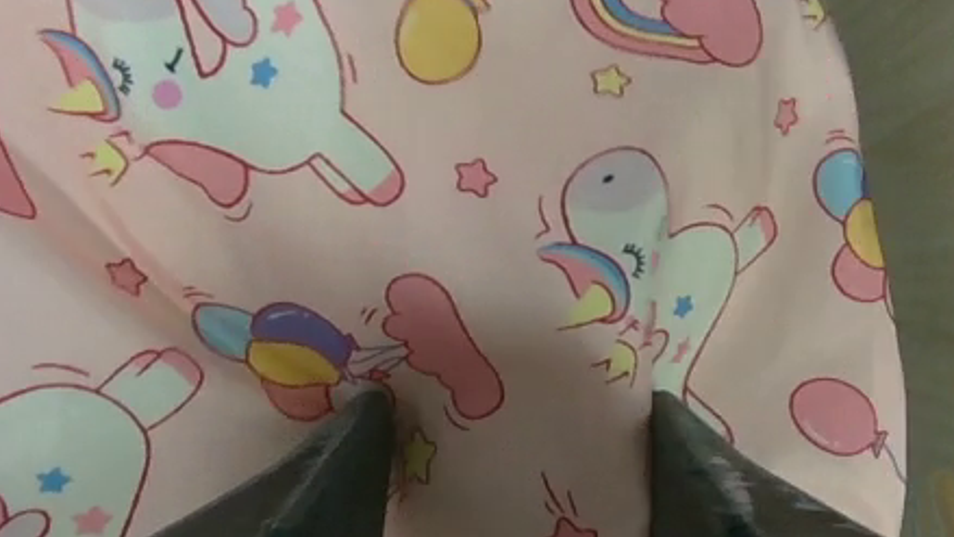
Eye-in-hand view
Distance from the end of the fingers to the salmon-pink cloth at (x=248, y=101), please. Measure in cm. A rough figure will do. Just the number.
7
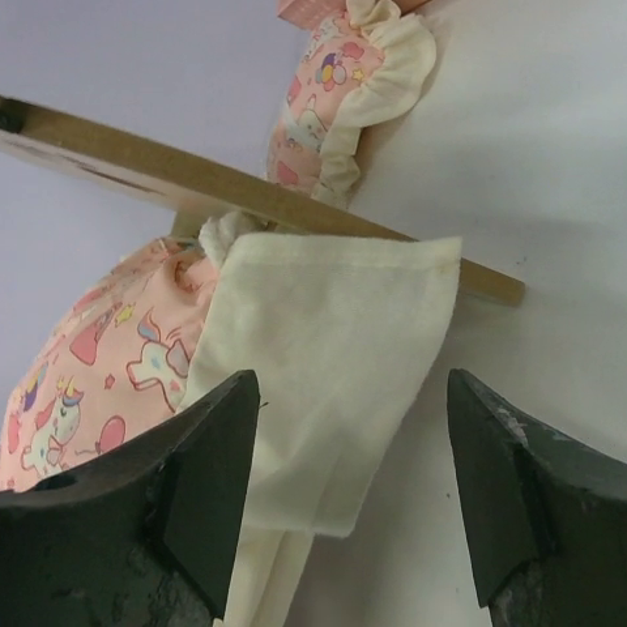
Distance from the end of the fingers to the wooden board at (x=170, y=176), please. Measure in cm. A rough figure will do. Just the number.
10
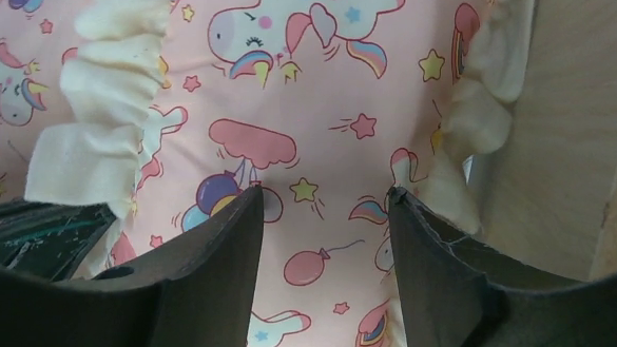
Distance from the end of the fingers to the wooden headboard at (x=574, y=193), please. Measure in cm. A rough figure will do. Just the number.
8
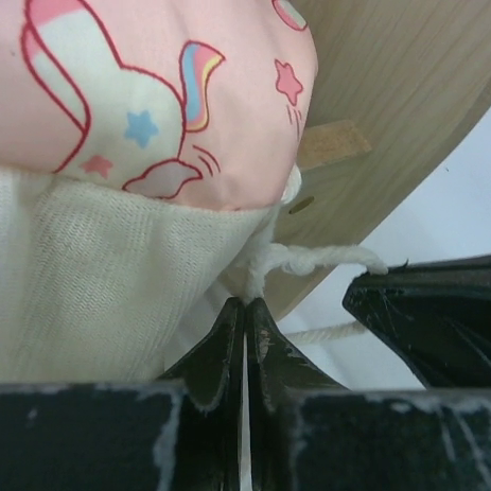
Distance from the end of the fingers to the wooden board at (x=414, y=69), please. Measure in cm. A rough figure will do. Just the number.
9
